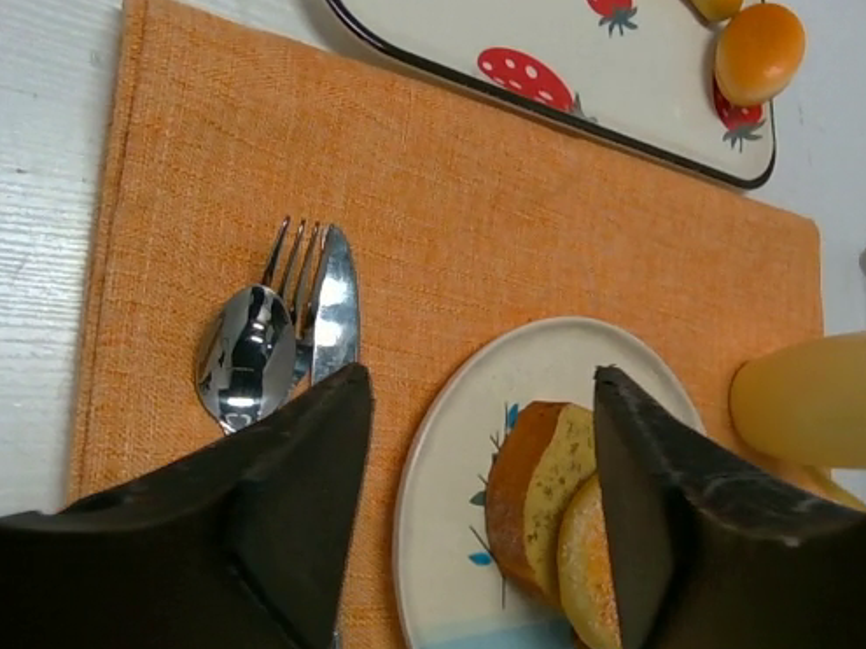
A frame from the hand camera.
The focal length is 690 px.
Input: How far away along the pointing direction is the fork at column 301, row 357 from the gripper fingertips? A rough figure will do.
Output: 7 cm
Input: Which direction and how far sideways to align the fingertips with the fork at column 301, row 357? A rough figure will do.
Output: 7 cm to the left
